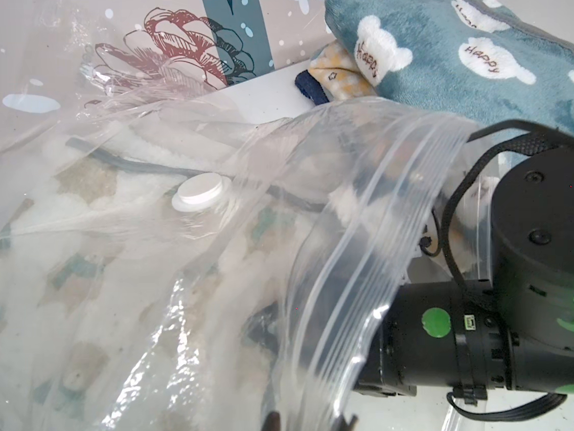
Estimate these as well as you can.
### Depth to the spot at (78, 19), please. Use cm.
48.1 cm

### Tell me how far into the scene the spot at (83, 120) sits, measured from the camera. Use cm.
48.5 cm

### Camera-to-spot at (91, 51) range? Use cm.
50.8 cm

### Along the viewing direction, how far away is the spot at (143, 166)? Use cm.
41.5 cm

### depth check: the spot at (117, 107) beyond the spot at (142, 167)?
Yes

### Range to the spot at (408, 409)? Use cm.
27.7 cm

